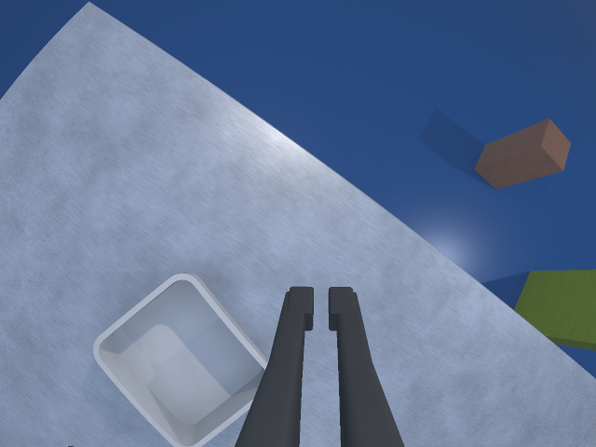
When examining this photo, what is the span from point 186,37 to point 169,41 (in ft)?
0.239

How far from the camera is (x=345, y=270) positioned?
44.1 centimetres

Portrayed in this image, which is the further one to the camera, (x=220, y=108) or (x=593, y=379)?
(x=593, y=379)

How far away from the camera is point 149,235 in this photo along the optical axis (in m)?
0.396

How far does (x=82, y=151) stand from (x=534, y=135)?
1.475 meters

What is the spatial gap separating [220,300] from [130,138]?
211mm

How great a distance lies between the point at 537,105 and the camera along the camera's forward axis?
5.714 ft

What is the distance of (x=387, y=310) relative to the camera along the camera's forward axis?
44.7cm

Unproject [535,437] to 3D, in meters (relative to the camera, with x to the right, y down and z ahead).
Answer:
(0.398, 0.371, 0.484)

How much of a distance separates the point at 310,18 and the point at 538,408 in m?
1.601

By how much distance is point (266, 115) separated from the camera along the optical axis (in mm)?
1391

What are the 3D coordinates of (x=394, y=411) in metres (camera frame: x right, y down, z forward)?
(0.121, 0.243, 0.435)

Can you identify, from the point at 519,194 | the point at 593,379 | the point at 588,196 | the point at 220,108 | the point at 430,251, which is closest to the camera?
the point at 220,108

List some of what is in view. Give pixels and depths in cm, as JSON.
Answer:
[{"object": "bin", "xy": [182, 361], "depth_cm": 38.6}]

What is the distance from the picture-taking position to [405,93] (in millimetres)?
1539

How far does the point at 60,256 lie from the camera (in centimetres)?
37.0

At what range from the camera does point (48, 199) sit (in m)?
0.373

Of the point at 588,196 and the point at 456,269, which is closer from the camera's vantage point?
the point at 456,269
